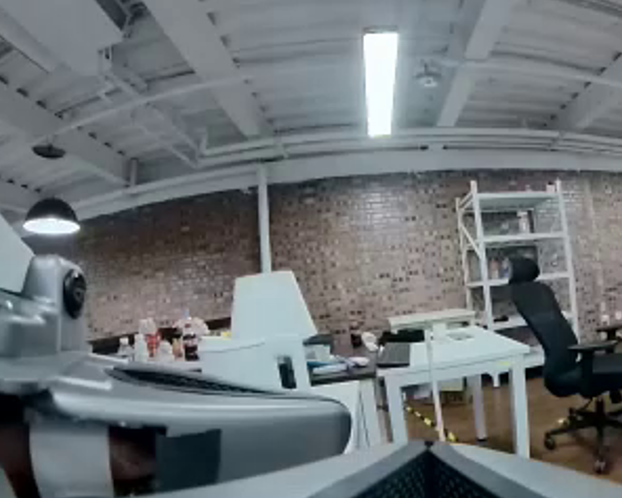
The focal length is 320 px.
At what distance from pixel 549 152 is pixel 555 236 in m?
1.411

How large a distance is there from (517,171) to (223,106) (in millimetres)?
3185

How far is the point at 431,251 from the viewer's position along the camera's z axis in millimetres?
3236

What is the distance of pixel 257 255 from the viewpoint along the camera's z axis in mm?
3582

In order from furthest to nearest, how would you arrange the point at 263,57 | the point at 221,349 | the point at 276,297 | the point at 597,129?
the point at 597,129, the point at 263,57, the point at 276,297, the point at 221,349

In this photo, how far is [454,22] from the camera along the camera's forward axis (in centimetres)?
198.2

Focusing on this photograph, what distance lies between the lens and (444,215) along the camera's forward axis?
3.276 metres

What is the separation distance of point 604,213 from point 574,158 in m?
0.837

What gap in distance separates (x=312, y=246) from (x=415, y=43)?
2160mm

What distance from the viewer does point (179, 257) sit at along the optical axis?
3.759 m

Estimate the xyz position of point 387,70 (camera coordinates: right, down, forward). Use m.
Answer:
(0.403, -1.116, 1.842)

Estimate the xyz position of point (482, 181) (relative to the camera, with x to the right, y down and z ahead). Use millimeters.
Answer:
(1903, -835, 3276)

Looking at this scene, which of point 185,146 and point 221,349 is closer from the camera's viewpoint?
point 221,349

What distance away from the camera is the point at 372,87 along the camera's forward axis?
2.028m

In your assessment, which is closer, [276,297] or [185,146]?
[276,297]

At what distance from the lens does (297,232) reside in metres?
3.537

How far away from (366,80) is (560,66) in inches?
78.16

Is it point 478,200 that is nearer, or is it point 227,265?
point 478,200

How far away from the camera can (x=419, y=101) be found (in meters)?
3.081

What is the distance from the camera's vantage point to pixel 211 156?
3.455 metres

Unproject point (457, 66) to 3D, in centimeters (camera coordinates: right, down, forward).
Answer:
(93.3, -134.8, 197.3)

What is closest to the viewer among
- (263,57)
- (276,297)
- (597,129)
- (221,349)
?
(221,349)

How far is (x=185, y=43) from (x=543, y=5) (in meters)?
2.446
